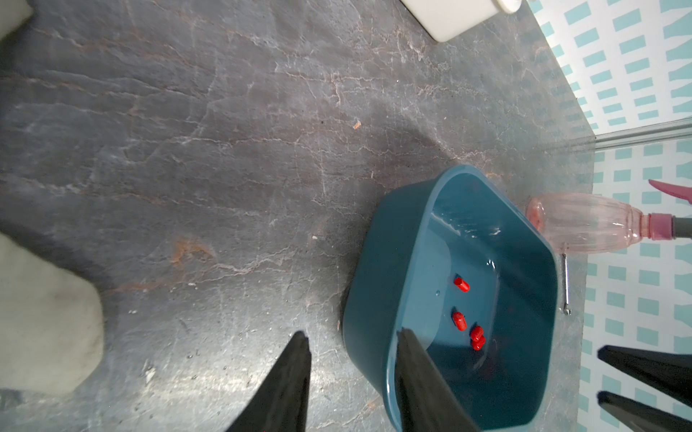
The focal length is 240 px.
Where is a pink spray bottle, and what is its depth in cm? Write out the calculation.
Location: (584, 225)
Edges: (608, 198), (609, 251)
Size in pixels = sqrt((609 - 608)**2 + (251 - 198)**2) = 53 px
True size ~ 6.6 cm
Distance = focal length * true size / size in pixels = 240 * 6.6 / 53 = 29.9 cm
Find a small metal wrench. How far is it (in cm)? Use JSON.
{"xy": [566, 284], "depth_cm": 48.0}
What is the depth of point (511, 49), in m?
0.350
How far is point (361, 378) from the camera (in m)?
0.193
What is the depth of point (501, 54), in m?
0.332
